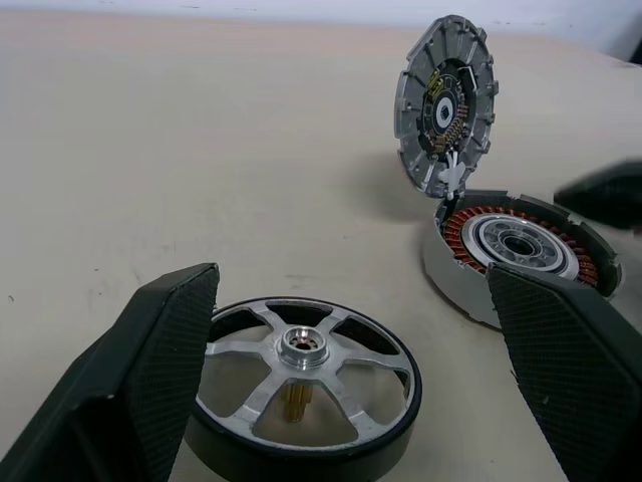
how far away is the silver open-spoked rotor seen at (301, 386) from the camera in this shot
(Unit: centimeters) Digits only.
13.6

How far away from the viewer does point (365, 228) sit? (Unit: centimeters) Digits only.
23.8

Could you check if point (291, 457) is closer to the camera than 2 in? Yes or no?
no

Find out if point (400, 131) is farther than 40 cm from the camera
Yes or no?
no

